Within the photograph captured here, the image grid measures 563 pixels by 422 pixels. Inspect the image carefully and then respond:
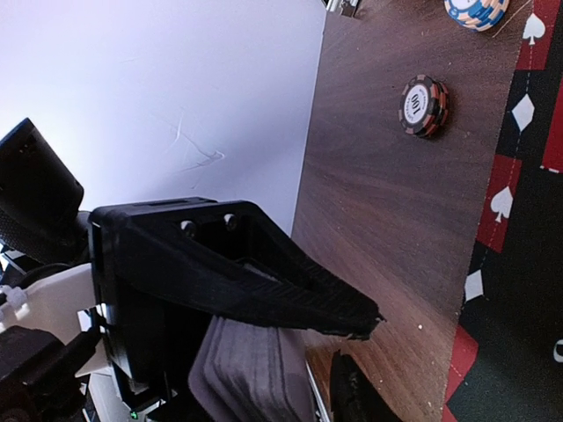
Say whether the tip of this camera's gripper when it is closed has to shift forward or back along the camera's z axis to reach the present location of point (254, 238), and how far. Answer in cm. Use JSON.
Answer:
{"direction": "forward", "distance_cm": 2.7}

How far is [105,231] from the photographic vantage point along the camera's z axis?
0.090 m

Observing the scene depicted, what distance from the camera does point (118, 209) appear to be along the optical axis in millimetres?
94

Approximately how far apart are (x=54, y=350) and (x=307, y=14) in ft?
1.751

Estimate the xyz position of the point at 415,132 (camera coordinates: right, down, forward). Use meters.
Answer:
(0.080, -0.047, 0.170)

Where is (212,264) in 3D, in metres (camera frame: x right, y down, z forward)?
(-0.021, 0.016, 0.083)

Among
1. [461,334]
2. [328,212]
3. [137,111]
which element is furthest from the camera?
[137,111]

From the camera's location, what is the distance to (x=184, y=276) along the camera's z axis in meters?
0.079

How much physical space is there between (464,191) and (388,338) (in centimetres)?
11.5

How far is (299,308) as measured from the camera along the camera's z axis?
78 mm

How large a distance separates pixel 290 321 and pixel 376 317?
2.6cm

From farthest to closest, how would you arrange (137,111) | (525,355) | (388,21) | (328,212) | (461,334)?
(137,111) → (328,212) → (388,21) → (461,334) → (525,355)

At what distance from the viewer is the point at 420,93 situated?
164 millimetres

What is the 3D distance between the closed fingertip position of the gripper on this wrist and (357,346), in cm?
16.2

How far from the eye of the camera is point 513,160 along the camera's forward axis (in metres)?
0.105

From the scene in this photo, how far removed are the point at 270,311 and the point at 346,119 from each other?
0.885 feet

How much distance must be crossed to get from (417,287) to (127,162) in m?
0.496

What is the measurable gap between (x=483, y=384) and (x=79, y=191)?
9.17 inches

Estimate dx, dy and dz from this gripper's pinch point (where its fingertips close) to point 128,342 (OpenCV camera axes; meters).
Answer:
(-0.061, -0.004, 0.002)

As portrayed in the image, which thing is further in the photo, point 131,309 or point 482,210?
point 482,210

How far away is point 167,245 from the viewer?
8.2cm

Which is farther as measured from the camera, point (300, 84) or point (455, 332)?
point (300, 84)

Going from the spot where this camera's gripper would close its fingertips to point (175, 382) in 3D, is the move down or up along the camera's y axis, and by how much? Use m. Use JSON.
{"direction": "down", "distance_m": 0.024}

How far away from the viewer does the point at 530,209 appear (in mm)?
95

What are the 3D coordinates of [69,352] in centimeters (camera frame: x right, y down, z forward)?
(-6.8, 4.6, 6.9)

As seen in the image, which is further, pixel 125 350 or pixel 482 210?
pixel 482 210

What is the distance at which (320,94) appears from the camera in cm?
40.3
